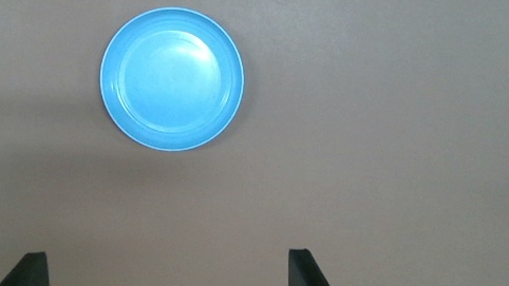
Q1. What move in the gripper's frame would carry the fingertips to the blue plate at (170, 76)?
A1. 2.0 centimeters left, then 5.8 centimeters up, then 42.0 centimeters forward.

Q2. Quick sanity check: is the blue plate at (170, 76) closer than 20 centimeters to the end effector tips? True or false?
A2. False.

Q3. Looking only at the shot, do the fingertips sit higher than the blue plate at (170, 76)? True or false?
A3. False.

